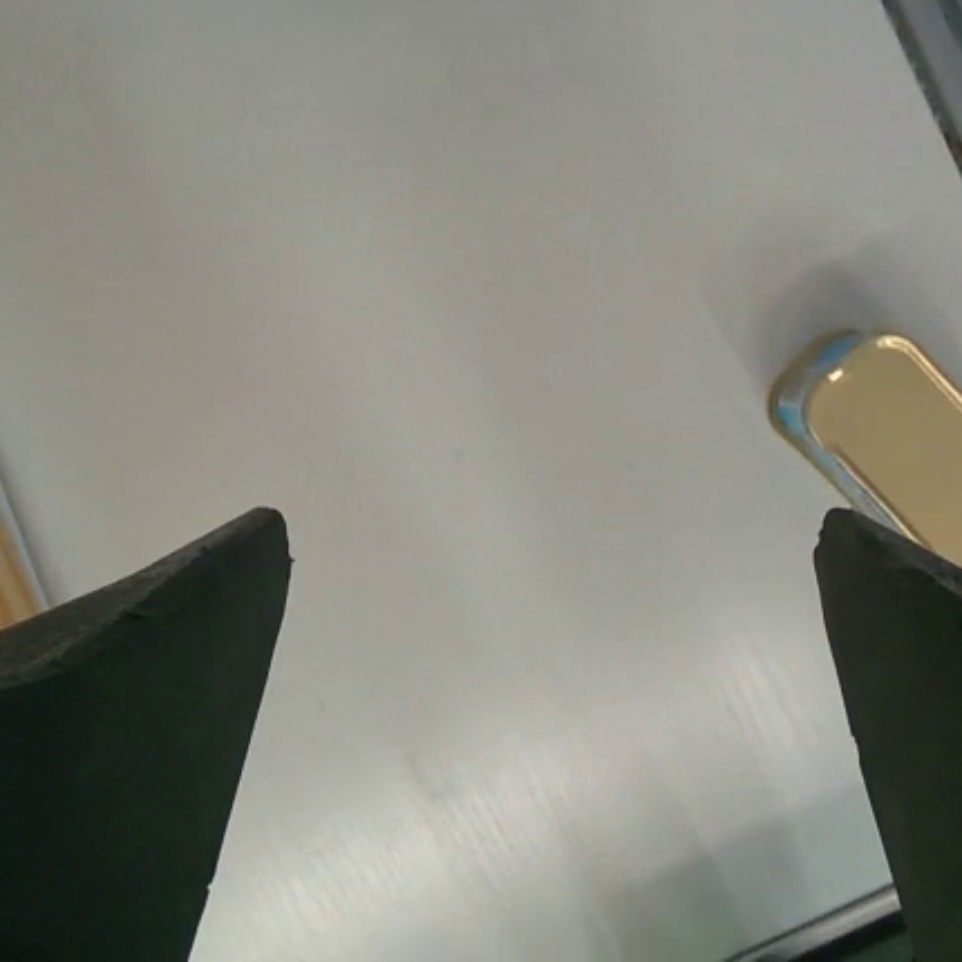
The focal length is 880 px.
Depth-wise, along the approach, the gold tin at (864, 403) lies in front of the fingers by 0.12 meters.
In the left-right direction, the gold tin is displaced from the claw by 0.11 meters to the right.
